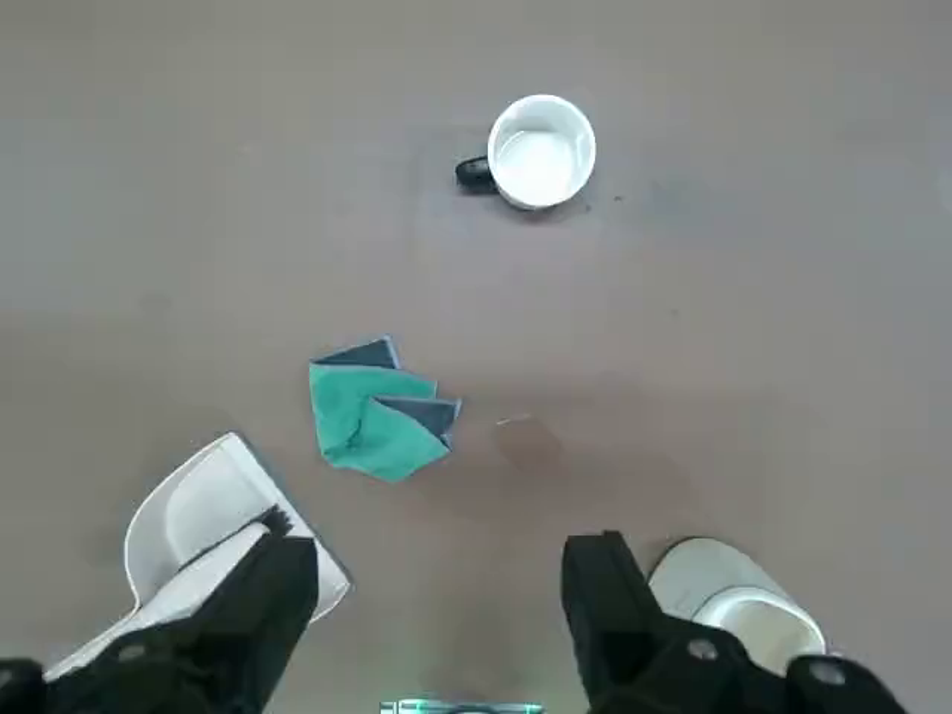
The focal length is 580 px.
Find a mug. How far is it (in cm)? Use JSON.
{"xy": [542, 150], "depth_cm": 57.8}
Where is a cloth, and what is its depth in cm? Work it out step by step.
Pixel: (371, 418)
Endpoints: (364, 345), (404, 476)
Size in the image = √((404 − 364)² + (476 − 345)²) = 137 px
Physical size ≈ 15.0 cm
Distance = focal length × physical size / size in the image = 580 × 15.0 / 137 = 63.5 cm
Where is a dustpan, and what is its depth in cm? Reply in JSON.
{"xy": [211, 521], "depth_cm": 65.2}
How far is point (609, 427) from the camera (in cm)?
63.8
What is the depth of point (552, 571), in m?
0.668
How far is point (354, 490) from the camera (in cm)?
65.0
